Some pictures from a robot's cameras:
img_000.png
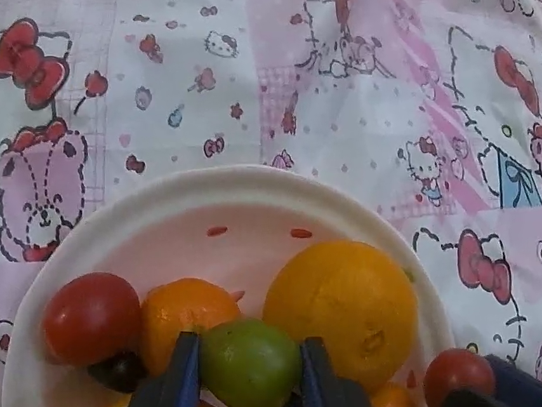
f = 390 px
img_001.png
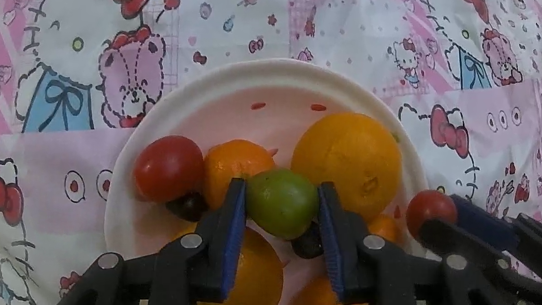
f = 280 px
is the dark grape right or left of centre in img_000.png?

left

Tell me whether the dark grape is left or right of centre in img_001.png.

left

